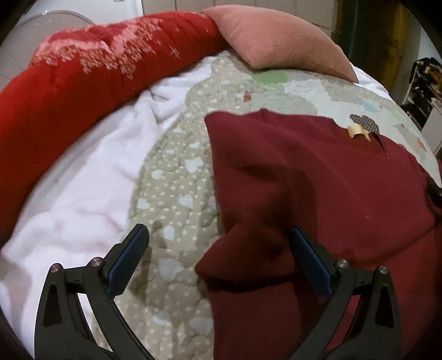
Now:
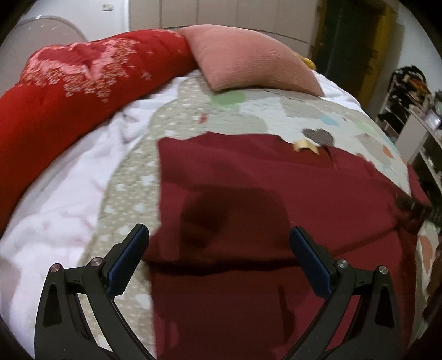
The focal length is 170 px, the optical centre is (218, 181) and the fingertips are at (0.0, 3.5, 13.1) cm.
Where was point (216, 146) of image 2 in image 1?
[275, 124]
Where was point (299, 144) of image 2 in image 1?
[353, 129]
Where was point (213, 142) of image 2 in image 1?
[271, 120]
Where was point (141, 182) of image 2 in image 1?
[185, 167]
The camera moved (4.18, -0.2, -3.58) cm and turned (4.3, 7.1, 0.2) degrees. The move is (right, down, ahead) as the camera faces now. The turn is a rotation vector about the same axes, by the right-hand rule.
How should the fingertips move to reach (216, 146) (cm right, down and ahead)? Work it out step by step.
Same point in image 1: (275, 124)
Lens distortion: too large to triangulate
Depth by eye: about 21.8 cm
Right of the camera = (x - centre x) * depth / focal length = (216 - 218) * 21.8 / 170 = -0.3 cm
Down from the camera = (y - centre y) * depth / focal length = (146 - 181) * 21.8 / 170 = -4.5 cm
Offset = (right, down, depth) - fingertips = (-0.3, -4.5, 21.8) - (0.0, 3.5, 13.1) = (-0.3, -8.0, 8.7) cm
Between the fingers? no
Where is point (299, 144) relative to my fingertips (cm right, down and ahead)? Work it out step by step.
Same point in image 1: (353, 129)
Lens distortion: too large to triangulate
Depth by eye: about 23.7 cm
Right of the camera: about 12.4 cm
Down from the camera: about -5.6 cm
Offset = (right, down, depth) - fingertips = (12.4, -5.6, 23.7) - (0.0, 3.5, 13.1) = (12.4, -9.1, 10.6) cm
Between the fingers? no
